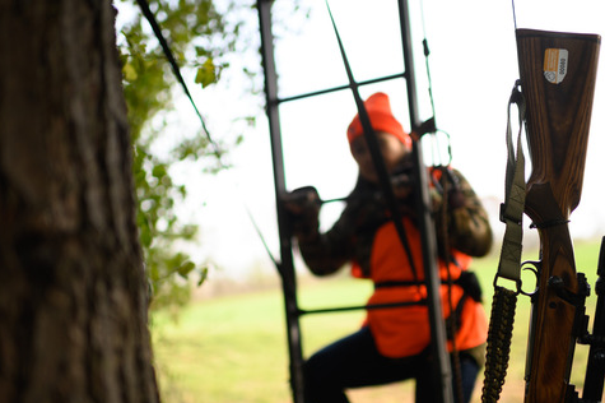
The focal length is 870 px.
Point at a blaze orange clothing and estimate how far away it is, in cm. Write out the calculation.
Position in the image: (403, 290)
Endpoints: (373, 242), (460, 350)
Span in pixels = √((460 − 373)² + (350 − 242)²) = 139 px
Real span ≈ 47.5 cm
Depth = focal length × real span / span in pixels = 870 × 47.5 / 139 = 297.3 cm
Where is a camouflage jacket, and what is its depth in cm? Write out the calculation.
Position in the image: (376, 213)
Endpoints: (299, 239), (480, 205)
Span in pixels = √((480 − 299)² + (239 − 205)²) = 184 px
Real span ≈ 65.4 cm
Depth = focal length × real span / span in pixels = 870 × 65.4 / 184 = 309.2 cm
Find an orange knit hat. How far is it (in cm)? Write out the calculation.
Position in the image: (378, 120)
Endpoints: (355, 115), (409, 137)
Span in pixels = √((409 − 355)² + (137 − 115)²) = 58 px
Real span ≈ 20.7 cm
Depth = focal length × real span / span in pixels = 870 × 20.7 / 58 = 310.5 cm
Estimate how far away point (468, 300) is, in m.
2.99
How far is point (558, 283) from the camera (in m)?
2.34
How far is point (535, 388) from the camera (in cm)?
236.8
